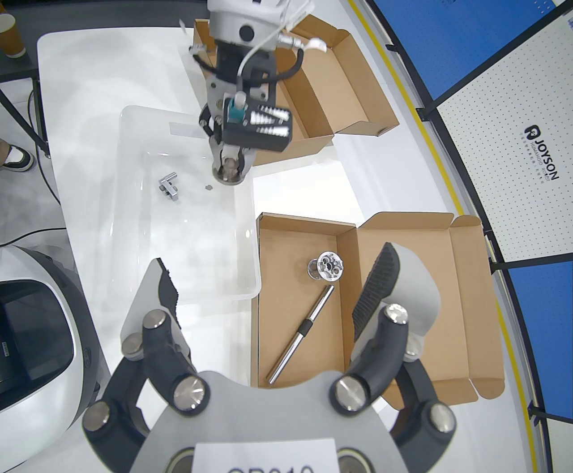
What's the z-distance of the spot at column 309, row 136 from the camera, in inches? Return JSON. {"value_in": 21.5}
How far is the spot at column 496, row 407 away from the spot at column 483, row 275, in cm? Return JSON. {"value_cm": 194.7}
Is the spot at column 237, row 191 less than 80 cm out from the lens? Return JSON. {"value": true}
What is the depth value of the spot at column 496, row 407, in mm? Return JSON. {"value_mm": 1397}
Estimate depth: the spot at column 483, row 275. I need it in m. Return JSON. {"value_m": 0.415}
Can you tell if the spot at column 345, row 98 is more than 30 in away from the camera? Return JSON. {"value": false}
